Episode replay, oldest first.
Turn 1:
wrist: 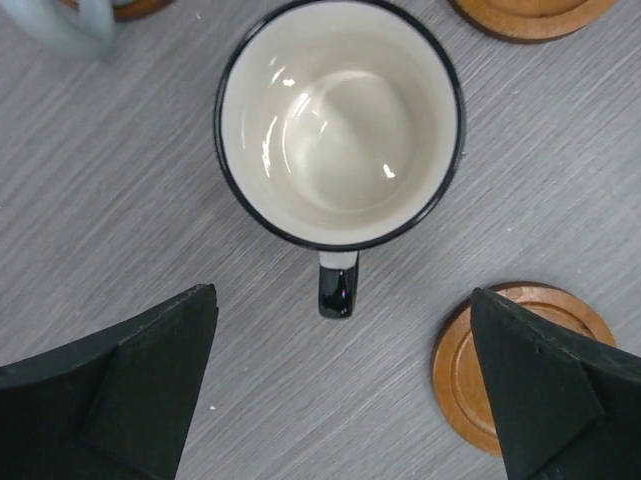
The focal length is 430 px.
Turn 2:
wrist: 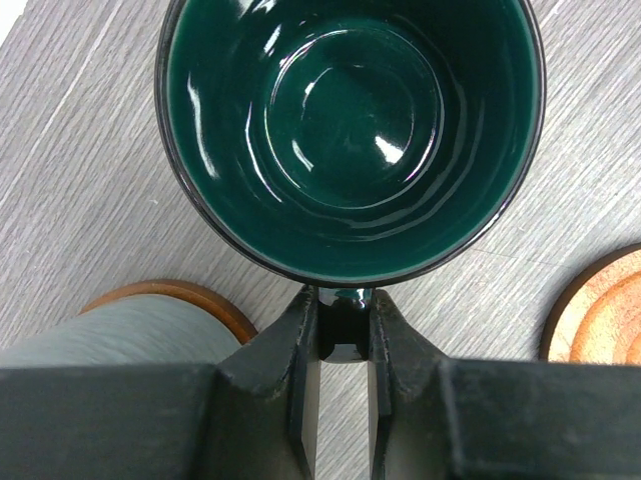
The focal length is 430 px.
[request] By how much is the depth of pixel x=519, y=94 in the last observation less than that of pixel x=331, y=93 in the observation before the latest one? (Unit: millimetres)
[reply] 59 mm.
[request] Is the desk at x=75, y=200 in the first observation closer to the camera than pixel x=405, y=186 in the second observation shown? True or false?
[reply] False.
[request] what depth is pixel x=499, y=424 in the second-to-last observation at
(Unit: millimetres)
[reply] 118 mm.
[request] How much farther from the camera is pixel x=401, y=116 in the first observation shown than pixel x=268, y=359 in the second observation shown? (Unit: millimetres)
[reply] 70 mm.
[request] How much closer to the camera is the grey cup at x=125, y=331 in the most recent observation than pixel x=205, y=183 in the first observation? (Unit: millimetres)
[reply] 107 mm.
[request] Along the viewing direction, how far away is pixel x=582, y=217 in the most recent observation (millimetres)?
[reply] 181 mm.
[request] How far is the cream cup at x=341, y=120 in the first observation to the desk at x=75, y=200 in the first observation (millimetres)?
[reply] 202 mm.
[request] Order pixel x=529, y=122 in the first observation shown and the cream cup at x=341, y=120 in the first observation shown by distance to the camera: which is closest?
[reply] The cream cup at x=341, y=120 in the first observation shown.
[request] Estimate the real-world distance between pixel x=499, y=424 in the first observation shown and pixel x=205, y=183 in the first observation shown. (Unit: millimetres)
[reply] 210 mm.
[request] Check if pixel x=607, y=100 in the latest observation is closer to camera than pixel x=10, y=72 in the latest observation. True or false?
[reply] True.
